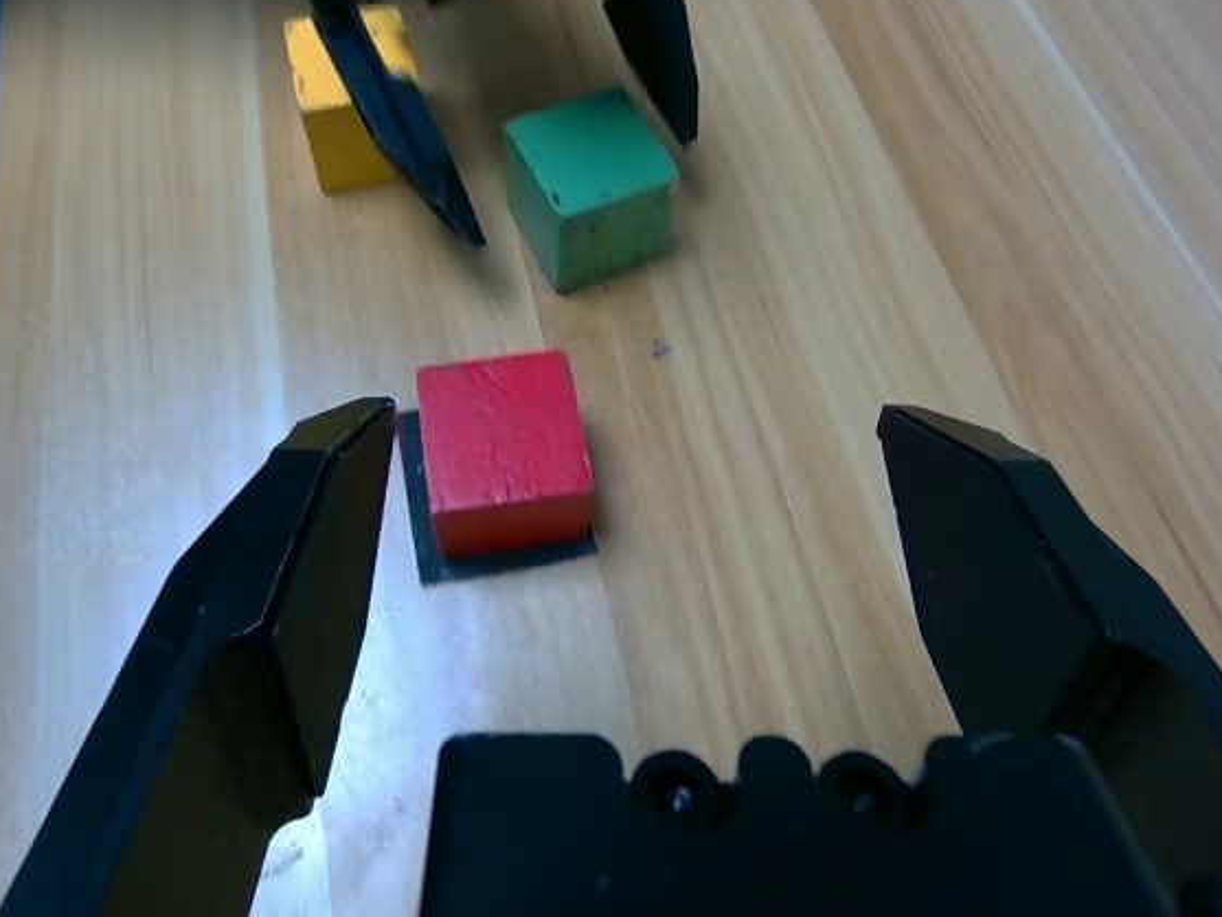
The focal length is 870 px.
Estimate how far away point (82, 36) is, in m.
0.32
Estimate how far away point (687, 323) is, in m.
0.28
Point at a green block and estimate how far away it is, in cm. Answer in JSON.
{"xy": [593, 176], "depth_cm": 26.0}
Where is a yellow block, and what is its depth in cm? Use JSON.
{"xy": [349, 161], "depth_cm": 28.6}
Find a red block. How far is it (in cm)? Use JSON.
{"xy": [512, 479], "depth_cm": 21.7}
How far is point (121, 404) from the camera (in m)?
0.26
